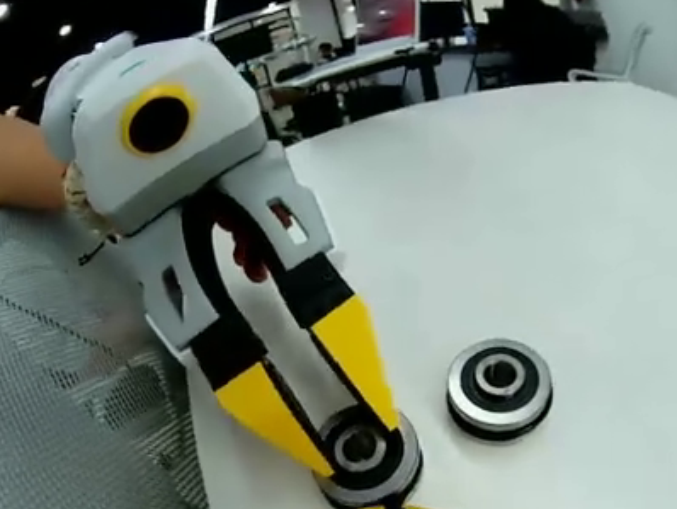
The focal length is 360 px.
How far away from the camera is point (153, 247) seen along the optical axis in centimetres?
13.7

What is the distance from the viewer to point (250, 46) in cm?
251.9

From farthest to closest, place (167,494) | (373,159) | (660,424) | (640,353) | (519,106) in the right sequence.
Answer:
(519,106)
(373,159)
(167,494)
(640,353)
(660,424)

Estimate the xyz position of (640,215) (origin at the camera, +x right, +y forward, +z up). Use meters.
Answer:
(0.224, 0.204, 0.044)

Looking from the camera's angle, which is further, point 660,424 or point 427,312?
point 427,312

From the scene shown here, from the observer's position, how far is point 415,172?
344 millimetres

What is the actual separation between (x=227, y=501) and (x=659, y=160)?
480mm

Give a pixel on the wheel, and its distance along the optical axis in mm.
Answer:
(366, 453), 116 mm

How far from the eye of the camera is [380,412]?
11.5 centimetres

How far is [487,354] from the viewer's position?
0.133 meters

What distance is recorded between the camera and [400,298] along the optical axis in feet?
0.666

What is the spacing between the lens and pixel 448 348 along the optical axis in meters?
0.164

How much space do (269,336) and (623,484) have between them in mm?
198

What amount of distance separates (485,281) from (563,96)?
1.877 ft

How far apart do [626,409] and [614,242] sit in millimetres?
129

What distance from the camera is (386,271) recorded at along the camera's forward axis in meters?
0.227

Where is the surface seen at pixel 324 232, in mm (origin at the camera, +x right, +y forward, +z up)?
(-6, 141, 9)

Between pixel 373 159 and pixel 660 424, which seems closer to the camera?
pixel 660 424
